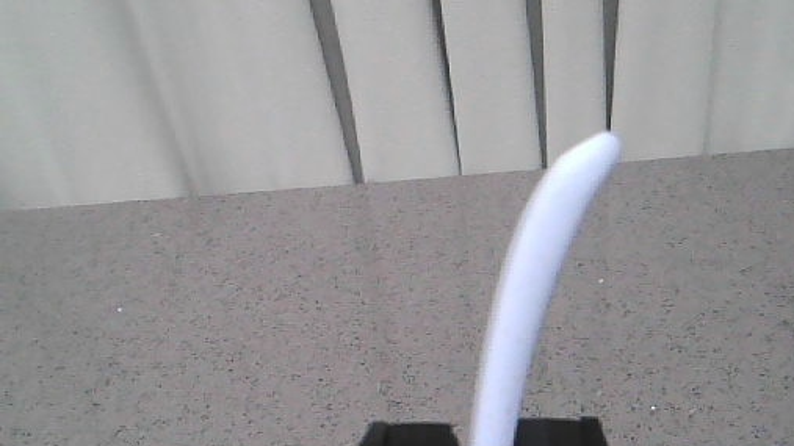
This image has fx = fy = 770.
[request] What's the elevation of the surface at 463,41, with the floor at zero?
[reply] 5.2 inches
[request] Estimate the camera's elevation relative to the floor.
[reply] 14.4 inches
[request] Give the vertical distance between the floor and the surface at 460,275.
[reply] 0.0 inches
